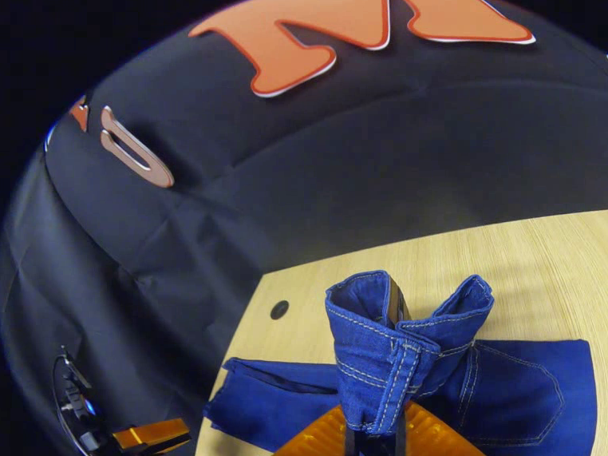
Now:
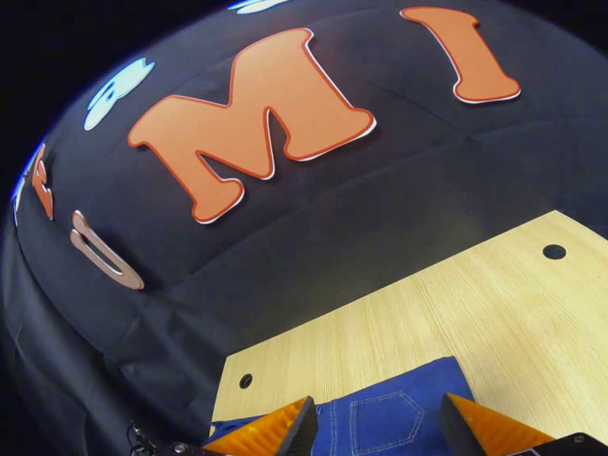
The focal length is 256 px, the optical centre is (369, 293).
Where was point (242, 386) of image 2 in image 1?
[273, 315]
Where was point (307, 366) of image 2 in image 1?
hidden
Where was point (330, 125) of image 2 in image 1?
[476, 20]
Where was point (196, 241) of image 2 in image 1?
[249, 123]
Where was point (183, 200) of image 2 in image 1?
[242, 73]
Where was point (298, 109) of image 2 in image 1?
out of view
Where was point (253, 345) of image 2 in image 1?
[298, 265]
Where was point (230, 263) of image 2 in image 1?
[292, 153]
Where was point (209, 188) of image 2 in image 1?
[284, 55]
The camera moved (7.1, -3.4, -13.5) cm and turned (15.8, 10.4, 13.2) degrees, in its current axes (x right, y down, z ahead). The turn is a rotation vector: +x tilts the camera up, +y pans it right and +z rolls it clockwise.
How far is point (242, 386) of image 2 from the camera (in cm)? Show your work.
In image 1: (273, 315)
Lens distortion: too large to triangulate
Depth ≈ 57.5 cm
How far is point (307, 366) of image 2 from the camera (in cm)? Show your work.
In image 1: hidden, so can't triangulate
Depth ≈ 53.5 cm
